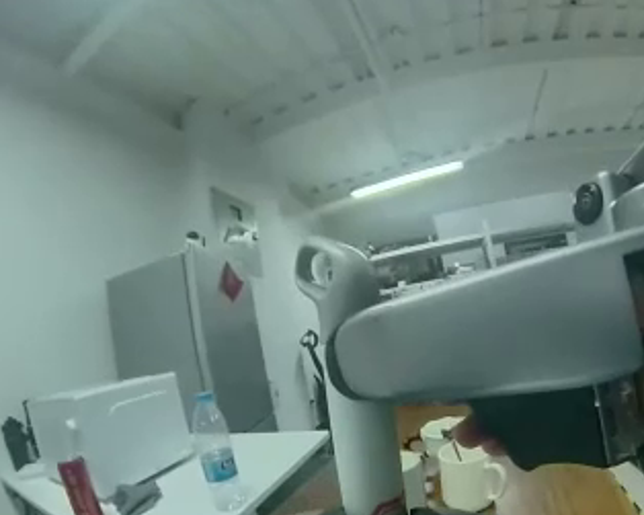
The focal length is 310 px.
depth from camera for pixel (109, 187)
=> Roughly 1.66 m from the viewpoint.
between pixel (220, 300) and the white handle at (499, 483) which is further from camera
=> pixel (220, 300)
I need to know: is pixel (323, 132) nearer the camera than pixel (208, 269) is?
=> No.
